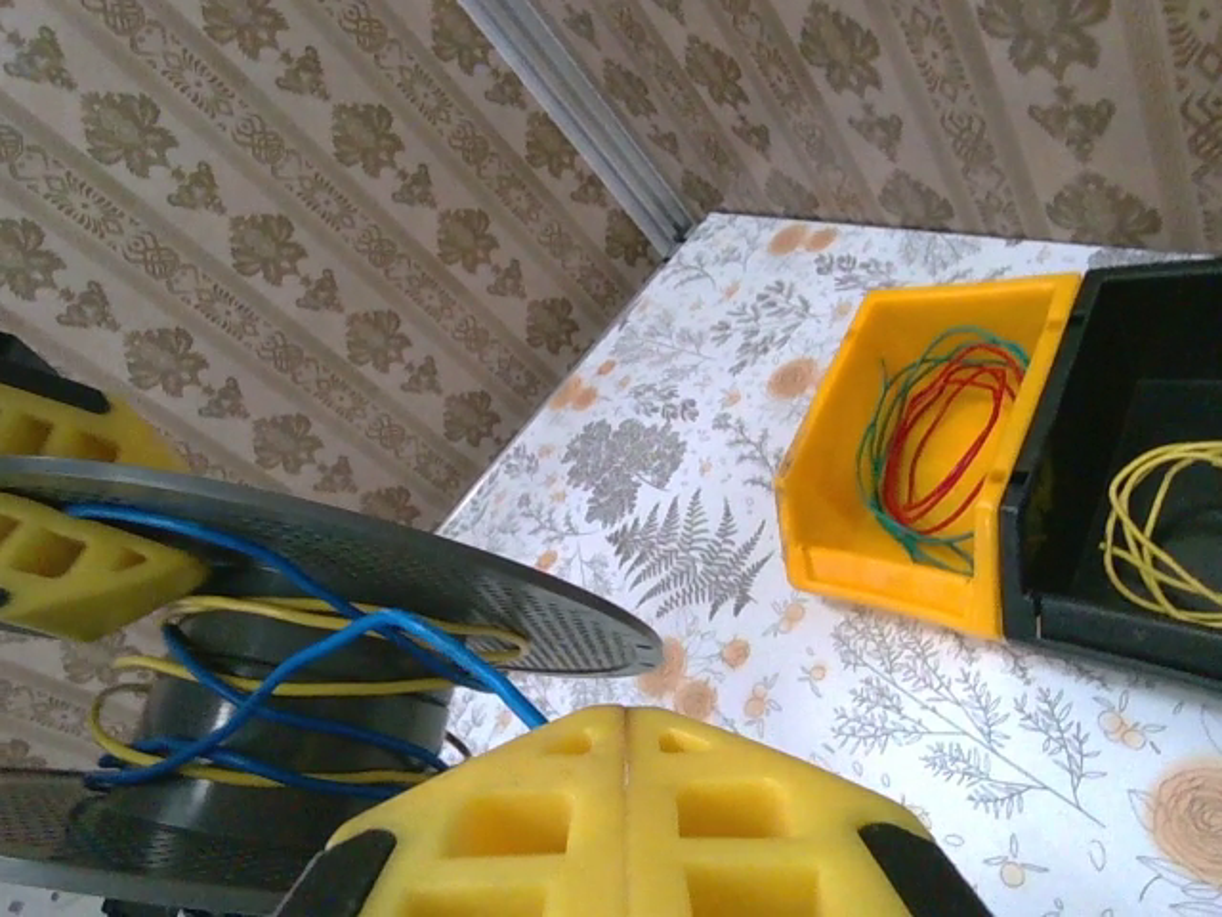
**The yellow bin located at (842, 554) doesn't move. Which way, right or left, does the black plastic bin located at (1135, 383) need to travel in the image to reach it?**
Left.

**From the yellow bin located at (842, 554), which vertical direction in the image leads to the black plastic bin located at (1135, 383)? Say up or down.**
Up.

